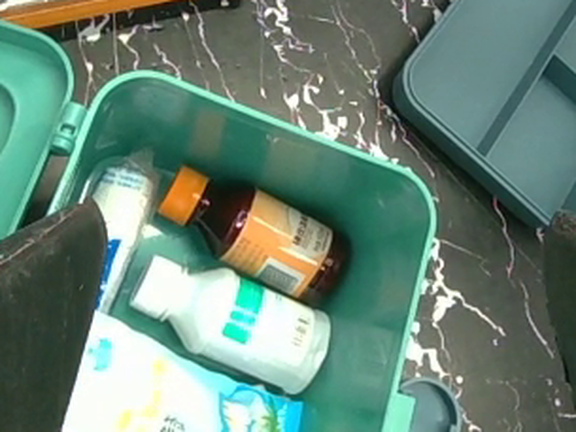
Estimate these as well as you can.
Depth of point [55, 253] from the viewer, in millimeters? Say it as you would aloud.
one hundred twenty-eight millimetres
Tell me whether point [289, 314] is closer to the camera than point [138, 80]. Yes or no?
no
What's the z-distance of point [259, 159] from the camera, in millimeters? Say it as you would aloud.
three hundred sixty-one millimetres
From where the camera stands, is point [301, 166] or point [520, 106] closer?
point [301, 166]
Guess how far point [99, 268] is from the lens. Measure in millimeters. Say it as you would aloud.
one hundred fifty-three millimetres
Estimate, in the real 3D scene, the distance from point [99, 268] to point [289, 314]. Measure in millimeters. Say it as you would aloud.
two hundred forty-one millimetres
